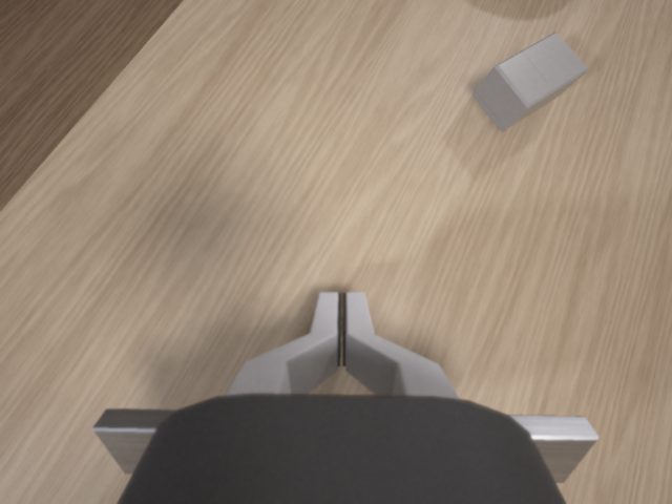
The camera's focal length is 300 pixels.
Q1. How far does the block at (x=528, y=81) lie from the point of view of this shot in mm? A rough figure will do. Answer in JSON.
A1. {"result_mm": 150}

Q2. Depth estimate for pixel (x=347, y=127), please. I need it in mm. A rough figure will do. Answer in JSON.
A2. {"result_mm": 159}

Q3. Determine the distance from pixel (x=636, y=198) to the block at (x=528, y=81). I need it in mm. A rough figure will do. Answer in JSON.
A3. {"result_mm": 94}

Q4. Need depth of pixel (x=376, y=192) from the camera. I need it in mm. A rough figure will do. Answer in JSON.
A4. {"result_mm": 153}

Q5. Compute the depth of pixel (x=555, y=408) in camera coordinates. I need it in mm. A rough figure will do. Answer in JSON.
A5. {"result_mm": 141}

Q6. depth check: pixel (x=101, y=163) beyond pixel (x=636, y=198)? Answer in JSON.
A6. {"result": false}

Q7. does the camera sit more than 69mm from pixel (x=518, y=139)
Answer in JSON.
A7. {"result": true}

